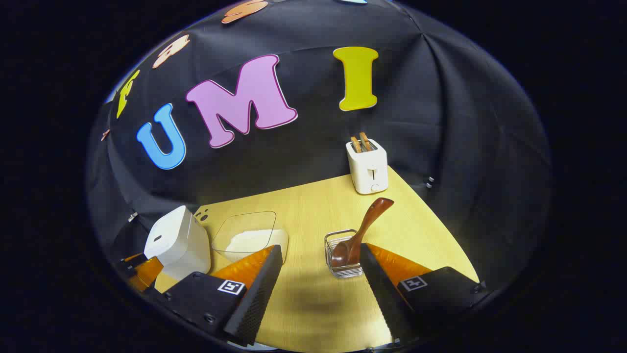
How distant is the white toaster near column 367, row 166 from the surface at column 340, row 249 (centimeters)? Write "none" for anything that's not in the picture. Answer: 30.9cm.
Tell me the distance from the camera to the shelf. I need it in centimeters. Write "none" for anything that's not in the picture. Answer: none
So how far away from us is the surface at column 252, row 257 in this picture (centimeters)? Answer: 11.1cm.
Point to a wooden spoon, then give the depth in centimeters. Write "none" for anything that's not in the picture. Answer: column 360, row 230, 26.1cm
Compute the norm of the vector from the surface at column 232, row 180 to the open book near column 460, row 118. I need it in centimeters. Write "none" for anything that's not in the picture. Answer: none
